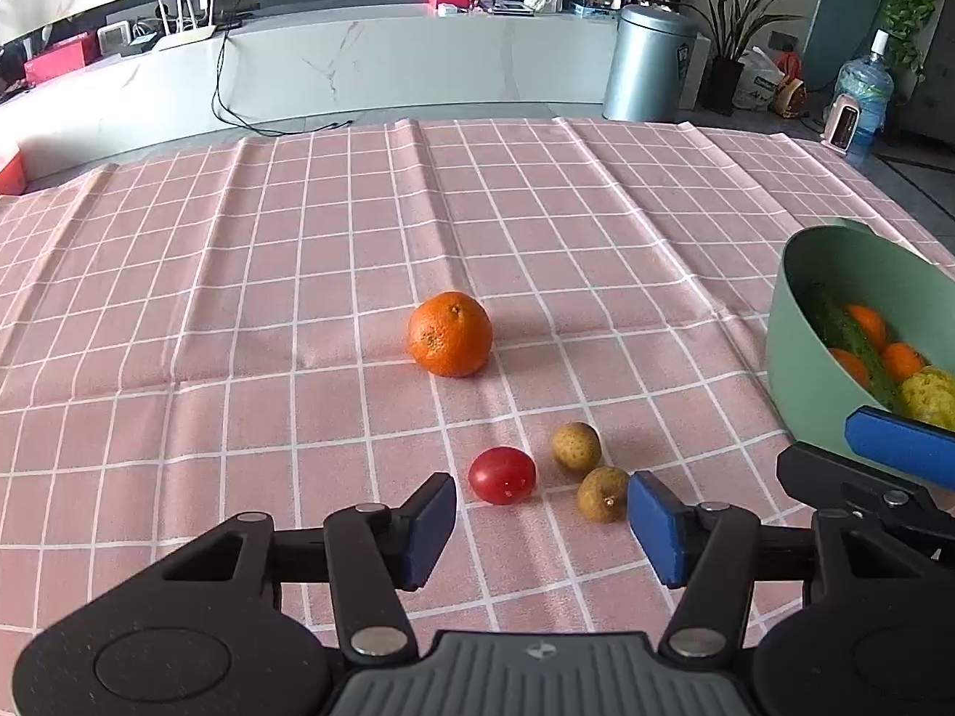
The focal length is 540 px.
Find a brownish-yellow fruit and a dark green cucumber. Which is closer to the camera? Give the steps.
Brownish-yellow fruit: at (603, 487), depth ~ 23.3 cm
Dark green cucumber: at (834, 324), depth ~ 30.2 cm
Comparison: 23.3 < 30.2
Answer: brownish-yellow fruit
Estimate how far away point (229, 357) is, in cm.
28.0
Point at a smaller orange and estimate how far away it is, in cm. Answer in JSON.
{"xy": [902, 359], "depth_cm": 31.1}
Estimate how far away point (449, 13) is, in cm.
140.3
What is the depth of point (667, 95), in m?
1.551
